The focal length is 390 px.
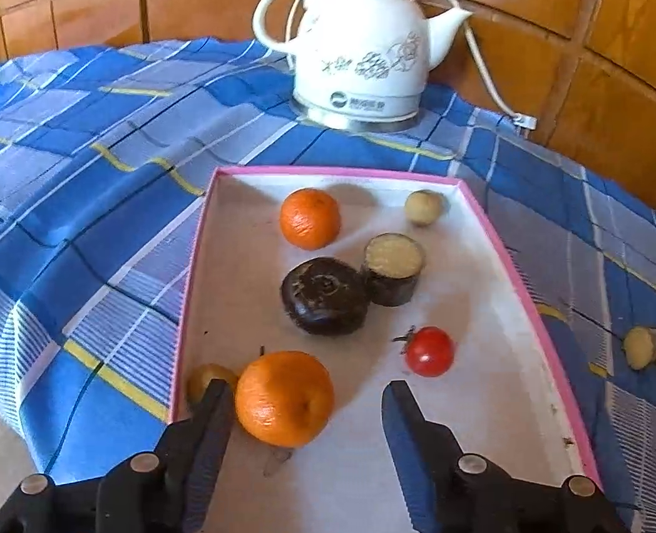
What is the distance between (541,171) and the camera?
400mm

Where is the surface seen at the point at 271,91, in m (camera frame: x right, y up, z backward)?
(-0.068, 0.218, -0.441)

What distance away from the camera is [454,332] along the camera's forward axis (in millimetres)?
217

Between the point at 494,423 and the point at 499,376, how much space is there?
0.031 m

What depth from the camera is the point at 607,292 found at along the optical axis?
0.905 feet

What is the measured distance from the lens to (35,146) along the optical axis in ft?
1.104

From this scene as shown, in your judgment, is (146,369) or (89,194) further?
(89,194)

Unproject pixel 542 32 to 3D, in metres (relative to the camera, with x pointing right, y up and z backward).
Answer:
(0.297, 0.324, -0.396)

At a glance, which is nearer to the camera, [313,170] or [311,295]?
[311,295]

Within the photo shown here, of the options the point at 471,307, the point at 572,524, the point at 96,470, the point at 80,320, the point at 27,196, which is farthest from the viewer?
the point at 27,196

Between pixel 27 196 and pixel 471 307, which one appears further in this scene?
pixel 27 196

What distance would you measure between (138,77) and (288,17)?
0.843 feet

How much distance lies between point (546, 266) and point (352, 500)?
23.9 centimetres

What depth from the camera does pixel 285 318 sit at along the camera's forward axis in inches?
8.27

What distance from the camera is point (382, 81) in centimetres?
35.3

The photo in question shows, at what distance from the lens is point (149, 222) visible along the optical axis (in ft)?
0.829

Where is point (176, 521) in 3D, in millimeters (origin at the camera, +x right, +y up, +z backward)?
(-29, -49, -58)

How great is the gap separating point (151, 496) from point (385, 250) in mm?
180

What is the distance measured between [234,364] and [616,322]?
0.975ft

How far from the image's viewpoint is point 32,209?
239 millimetres

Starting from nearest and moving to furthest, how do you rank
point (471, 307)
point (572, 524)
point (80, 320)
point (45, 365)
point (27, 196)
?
point (572, 524) → point (45, 365) → point (80, 320) → point (471, 307) → point (27, 196)

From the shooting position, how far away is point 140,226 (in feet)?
0.811

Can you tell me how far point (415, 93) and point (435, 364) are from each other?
313 mm
